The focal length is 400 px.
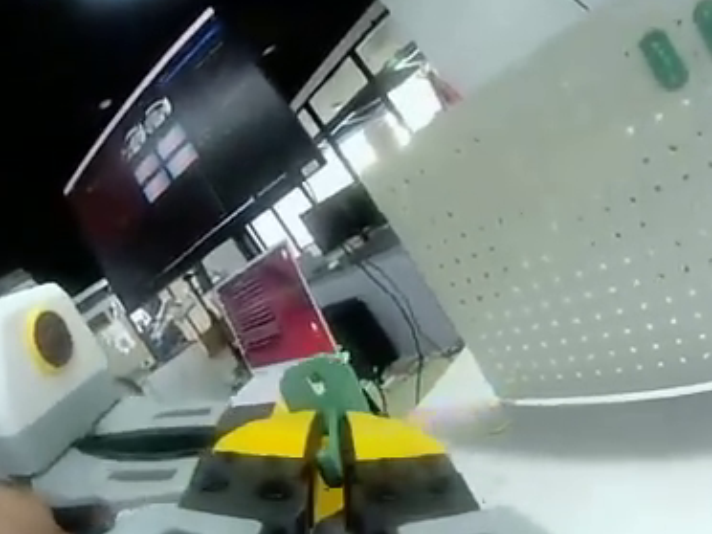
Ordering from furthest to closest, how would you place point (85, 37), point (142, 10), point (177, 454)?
1. point (142, 10)
2. point (85, 37)
3. point (177, 454)

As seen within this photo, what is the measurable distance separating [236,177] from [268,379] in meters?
0.47

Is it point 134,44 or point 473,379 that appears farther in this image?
point 134,44

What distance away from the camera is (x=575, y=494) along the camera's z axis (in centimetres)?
31.1

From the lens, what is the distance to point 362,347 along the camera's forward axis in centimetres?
273.5

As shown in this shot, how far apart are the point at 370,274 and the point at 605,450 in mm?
2330

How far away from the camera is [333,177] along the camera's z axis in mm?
5080

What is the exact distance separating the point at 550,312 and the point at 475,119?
211 millimetres

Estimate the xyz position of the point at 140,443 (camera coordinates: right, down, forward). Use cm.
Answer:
(-8.4, 7.3, 13.5)

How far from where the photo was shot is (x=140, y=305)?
0.82 metres

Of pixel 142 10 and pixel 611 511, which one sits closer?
pixel 611 511

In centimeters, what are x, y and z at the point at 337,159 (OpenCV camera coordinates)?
(-21.4, -131.0, 484.0)

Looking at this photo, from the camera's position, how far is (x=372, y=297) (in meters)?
2.78

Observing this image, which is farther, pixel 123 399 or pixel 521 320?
pixel 521 320

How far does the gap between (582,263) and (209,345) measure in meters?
4.57

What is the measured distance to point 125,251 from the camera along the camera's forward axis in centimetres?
77.9

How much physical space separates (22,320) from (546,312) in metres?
0.43

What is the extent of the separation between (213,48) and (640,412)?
0.80 metres

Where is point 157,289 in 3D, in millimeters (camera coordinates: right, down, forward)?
(-420, 57, 792)

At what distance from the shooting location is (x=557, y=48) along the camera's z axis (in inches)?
9.59

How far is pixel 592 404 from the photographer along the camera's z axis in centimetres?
40.4

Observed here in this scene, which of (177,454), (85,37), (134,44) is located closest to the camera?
(177,454)

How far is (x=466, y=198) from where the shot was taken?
15.18 inches
